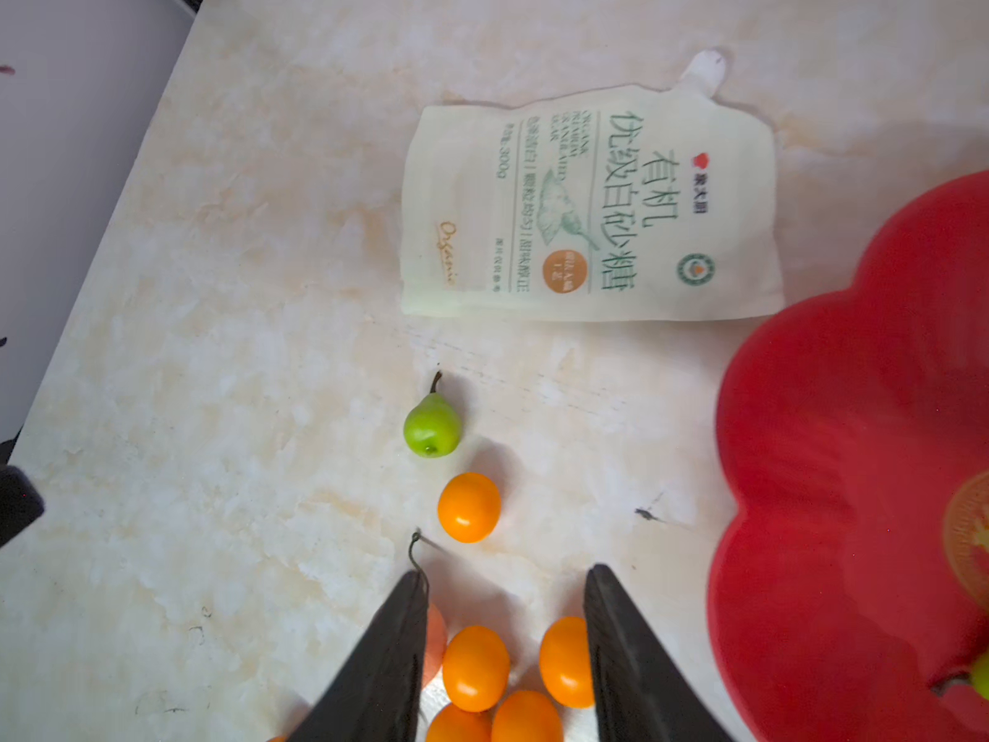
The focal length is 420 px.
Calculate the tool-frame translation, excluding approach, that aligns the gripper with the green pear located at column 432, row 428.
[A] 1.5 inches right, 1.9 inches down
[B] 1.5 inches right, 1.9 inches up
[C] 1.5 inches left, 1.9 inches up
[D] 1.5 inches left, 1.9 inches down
[D]

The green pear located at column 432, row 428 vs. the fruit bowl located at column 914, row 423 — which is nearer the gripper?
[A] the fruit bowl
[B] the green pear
[B]

